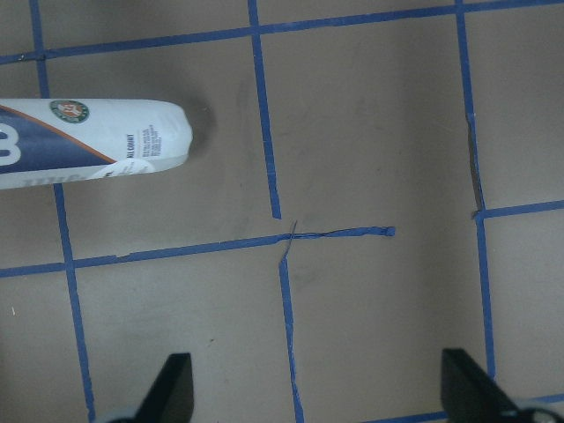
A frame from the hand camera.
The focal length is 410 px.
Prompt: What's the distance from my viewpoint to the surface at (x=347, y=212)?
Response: 48.0 centimeters

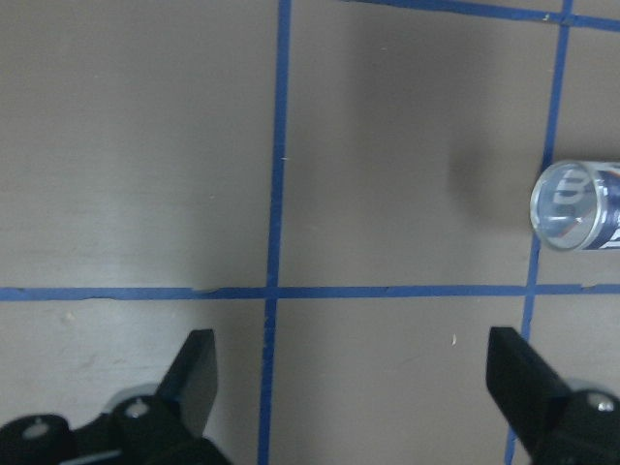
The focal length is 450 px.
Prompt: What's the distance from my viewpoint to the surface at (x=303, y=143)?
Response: 36.3 centimeters

